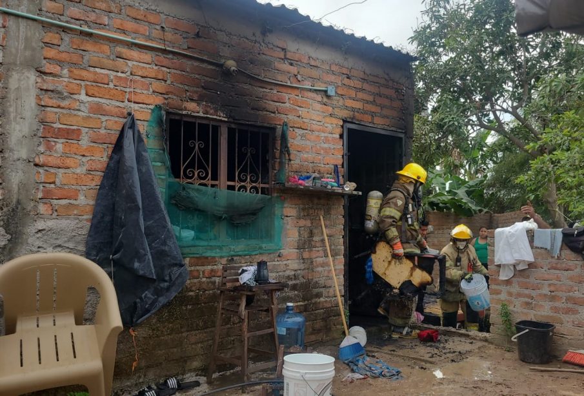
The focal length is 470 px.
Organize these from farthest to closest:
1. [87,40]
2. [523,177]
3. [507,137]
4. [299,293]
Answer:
[507,137] > [523,177] > [299,293] > [87,40]

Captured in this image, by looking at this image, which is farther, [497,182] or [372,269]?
[497,182]

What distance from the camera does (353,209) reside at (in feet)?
24.6

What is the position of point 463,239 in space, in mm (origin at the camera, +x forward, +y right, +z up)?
(7473, 2718, -664)

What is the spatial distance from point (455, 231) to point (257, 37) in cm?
444

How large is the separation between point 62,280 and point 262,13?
3324 millimetres

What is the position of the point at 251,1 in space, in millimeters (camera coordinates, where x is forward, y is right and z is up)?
(4891, -415, 2033)

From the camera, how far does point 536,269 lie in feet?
18.0

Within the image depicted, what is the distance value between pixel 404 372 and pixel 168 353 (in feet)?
7.88

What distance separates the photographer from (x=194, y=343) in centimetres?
455

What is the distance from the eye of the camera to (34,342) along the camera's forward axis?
3.15 m

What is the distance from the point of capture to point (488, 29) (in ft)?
31.3

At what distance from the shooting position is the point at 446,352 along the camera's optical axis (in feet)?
18.7

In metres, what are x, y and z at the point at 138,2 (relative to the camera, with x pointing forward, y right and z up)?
(4.29, -1.40, 1.77)

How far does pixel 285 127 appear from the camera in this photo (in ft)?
17.3

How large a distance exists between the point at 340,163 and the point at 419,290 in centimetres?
193

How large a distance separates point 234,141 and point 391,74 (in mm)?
2652

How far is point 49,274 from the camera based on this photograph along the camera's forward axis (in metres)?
3.44

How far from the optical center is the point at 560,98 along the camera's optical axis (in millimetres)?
8906

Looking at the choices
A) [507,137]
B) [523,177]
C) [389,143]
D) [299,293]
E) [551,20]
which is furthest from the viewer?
[507,137]

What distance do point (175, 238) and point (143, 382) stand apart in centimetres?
132

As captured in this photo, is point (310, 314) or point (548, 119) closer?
point (310, 314)

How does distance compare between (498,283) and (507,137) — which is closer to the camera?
(498,283)
